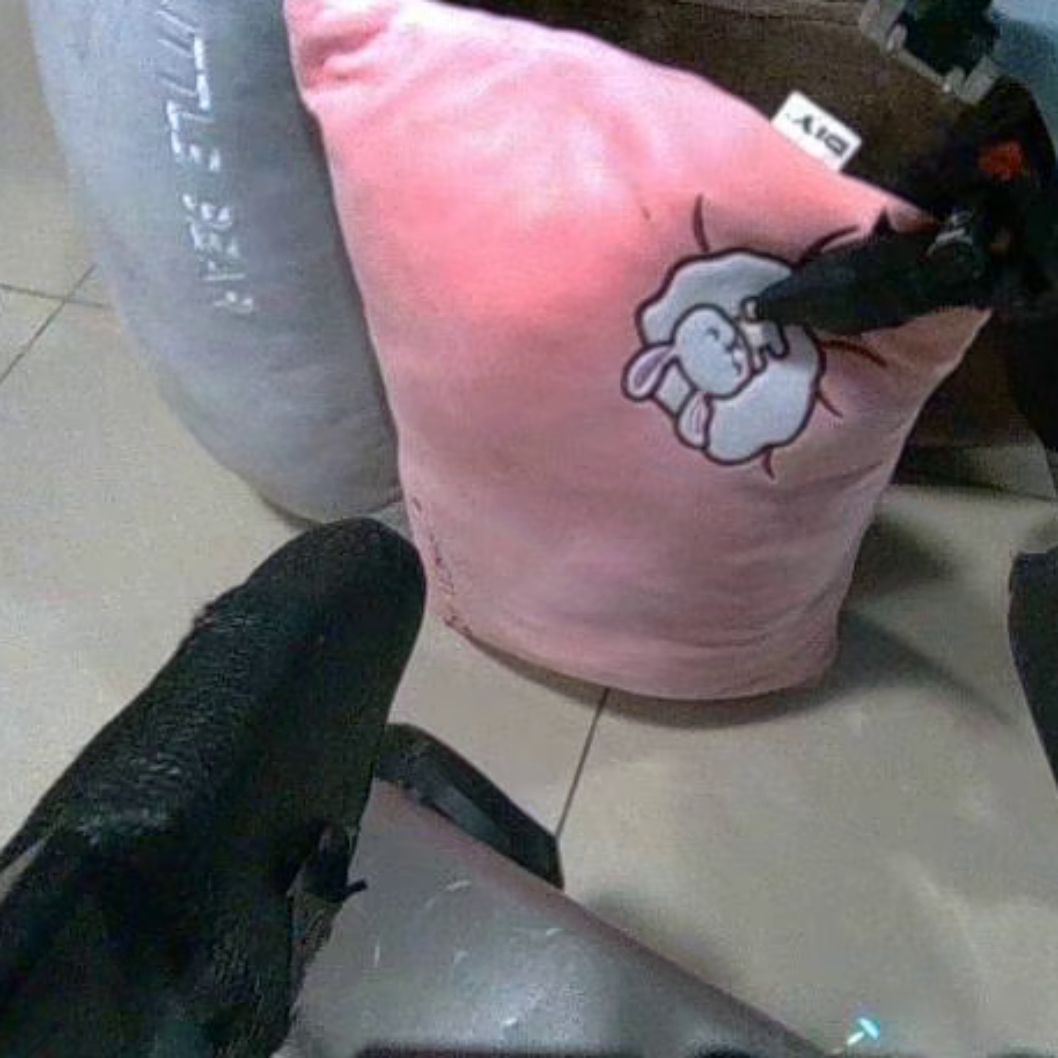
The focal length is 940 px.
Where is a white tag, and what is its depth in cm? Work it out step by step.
Pixel: (809, 126)
Edges: (782, 105), (851, 157)
Size in pixels = sqrt((851 - 782)^2 + (157 - 105)^2) = 86 px
True size: about 2.9 cm
Distance from the camera = focal length * true size / size in pixels = 940 * 2.9 / 86 = 31.7 cm
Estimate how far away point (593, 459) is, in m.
0.404
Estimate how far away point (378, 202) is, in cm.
37.3
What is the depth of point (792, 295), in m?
0.332
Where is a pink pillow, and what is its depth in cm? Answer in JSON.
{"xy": [644, 473], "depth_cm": 40.0}
